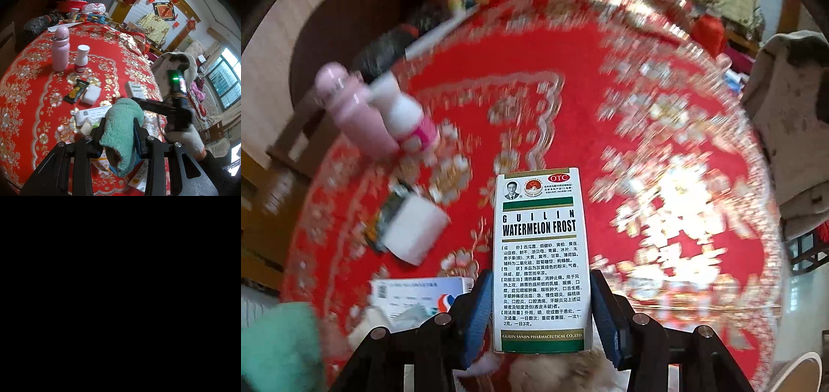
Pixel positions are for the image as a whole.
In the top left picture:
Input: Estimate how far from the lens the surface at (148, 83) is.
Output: approximately 48.1 centimetres
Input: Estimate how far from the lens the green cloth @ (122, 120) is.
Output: approximately 10.5 centimetres
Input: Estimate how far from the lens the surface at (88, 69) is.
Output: approximately 35.6 centimetres
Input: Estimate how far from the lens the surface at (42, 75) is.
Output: approximately 24.9 centimetres
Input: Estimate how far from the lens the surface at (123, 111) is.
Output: approximately 11.8 centimetres
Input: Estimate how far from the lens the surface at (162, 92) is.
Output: approximately 91.0 centimetres
